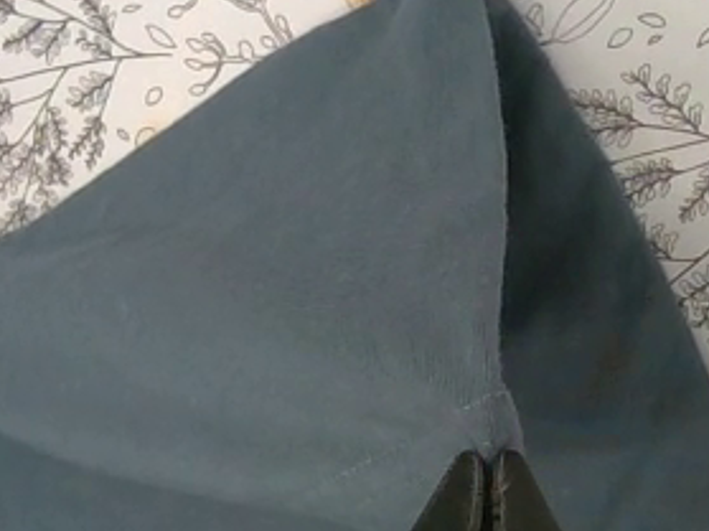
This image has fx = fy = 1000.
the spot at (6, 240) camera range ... 343 mm
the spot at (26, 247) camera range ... 337 mm
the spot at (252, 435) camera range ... 287 mm
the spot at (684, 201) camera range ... 239 mm
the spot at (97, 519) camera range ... 329 mm
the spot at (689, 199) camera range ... 238 mm
